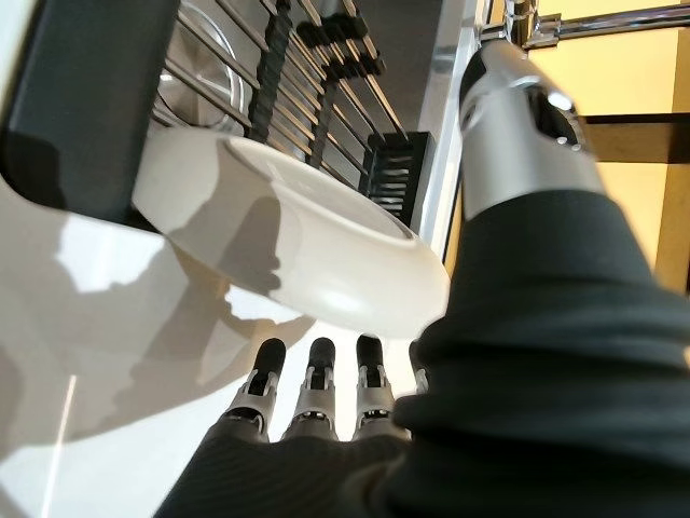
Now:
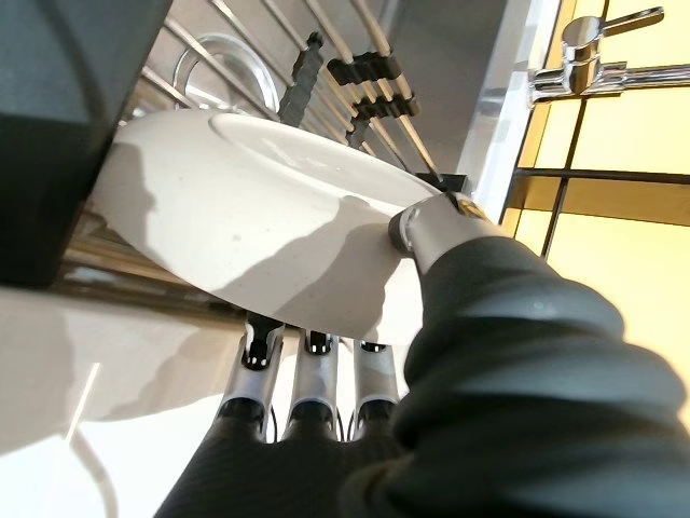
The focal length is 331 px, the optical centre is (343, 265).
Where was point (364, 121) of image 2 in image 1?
[334, 83]
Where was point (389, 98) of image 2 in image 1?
[357, 59]
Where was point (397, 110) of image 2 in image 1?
[364, 70]
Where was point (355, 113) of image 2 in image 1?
[324, 75]
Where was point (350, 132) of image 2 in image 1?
[322, 95]
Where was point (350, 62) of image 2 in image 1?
[319, 24]
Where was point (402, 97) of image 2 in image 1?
[369, 56]
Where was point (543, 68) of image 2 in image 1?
[488, 23]
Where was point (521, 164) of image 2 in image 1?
hidden
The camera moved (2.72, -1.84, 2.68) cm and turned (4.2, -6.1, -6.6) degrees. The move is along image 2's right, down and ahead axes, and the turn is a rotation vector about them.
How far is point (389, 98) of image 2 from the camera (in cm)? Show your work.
In image 1: (357, 59)
Lens distortion: small
Corrected for the turn = (357, 59) rotated by (-4.2, 6.1, 6.6) degrees = (413, 94)
Parallax in x = 413 - 389 = 24 px
Pixels from centre = 413 - 343 = 70 px
Depth = (focal length · move right - pixels from centre · move ahead) / parallax = (331 · 2.72 - 70 · 2.68) / 24 = (900.32 - 187.6) / 24 = 712.72 / 24 = 29.7 cm
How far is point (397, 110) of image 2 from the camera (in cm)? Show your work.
In image 1: (364, 70)
Lens distortion: small
Corrected for the turn = (364, 70) rotated by (-4.2, 6.1, 6.6) degrees = (419, 104)
Parallax in x = 419 - 397 = 22 px
Pixels from centre = 419 - 343 = 76 px
Depth = (focal length · move right - pixels from centre · move ahead) / parallax = (331 · 2.72 - 76 · 2.68) / 22 = (900.32 - 203.68) / 22 = 696.64 / 22 = 31.7 cm
